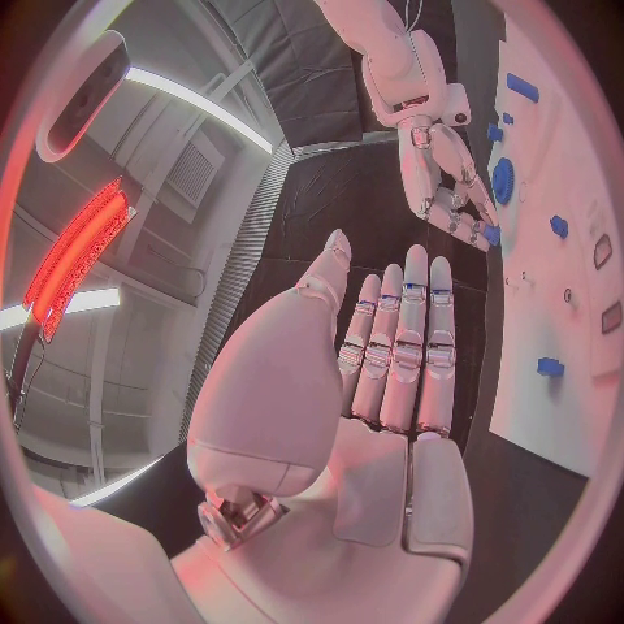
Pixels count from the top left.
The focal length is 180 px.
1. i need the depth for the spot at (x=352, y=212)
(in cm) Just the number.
89.9
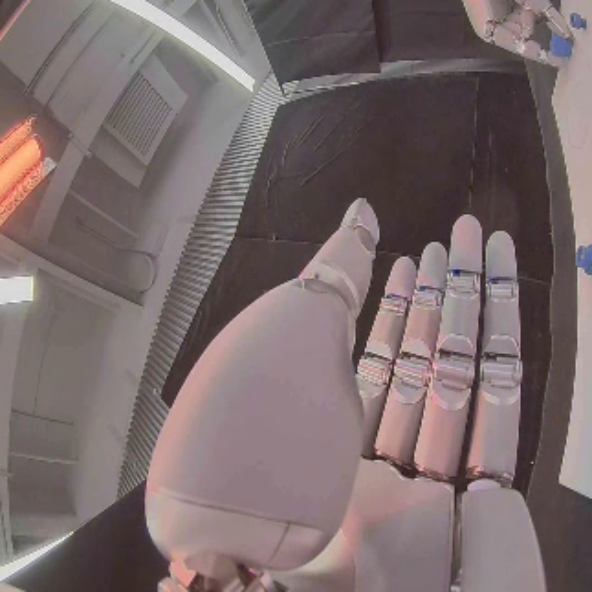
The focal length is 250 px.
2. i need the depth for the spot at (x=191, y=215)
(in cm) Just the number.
158.6
